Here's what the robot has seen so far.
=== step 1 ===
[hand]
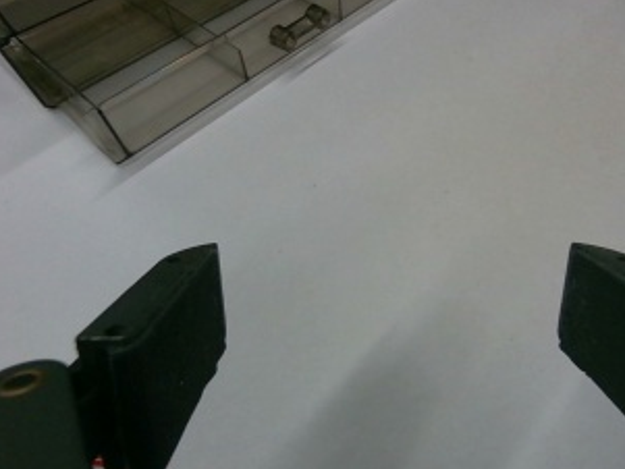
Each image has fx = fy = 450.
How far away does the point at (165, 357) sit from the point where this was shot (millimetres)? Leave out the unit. 74
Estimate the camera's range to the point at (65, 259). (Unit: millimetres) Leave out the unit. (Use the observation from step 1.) 195
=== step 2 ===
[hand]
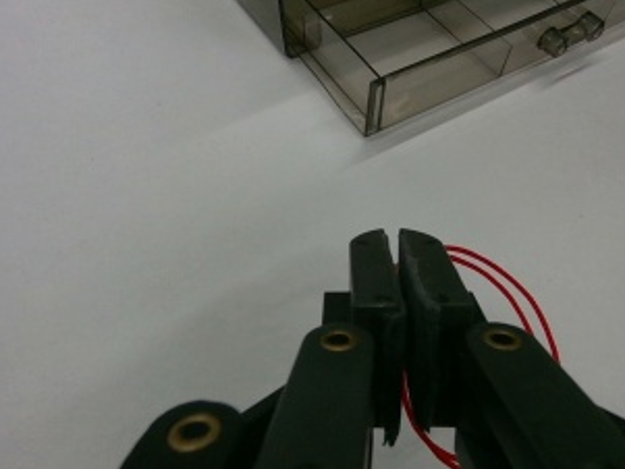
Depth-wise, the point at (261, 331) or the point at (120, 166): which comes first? point at (261, 331)
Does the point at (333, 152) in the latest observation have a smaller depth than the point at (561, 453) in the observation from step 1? Nope
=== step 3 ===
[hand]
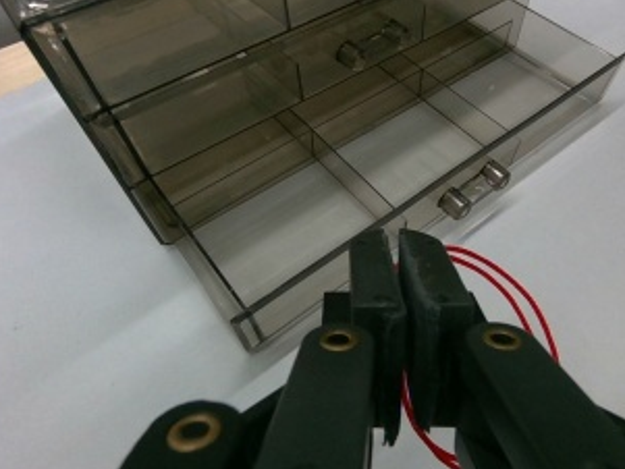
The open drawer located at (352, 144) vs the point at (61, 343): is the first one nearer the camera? Nope
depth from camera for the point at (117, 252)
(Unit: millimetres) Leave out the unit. 213
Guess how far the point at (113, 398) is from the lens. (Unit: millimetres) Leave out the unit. 173
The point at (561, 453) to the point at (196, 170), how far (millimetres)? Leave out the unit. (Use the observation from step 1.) 182
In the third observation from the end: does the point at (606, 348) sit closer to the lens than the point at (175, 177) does Yep
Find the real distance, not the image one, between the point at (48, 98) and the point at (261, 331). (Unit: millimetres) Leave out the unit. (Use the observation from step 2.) 159
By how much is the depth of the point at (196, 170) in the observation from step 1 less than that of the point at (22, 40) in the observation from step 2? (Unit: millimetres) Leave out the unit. 34
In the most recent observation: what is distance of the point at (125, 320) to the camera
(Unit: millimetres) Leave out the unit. 192
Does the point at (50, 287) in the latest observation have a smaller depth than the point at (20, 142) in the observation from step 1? Yep
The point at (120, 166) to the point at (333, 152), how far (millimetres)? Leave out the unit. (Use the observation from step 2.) 90
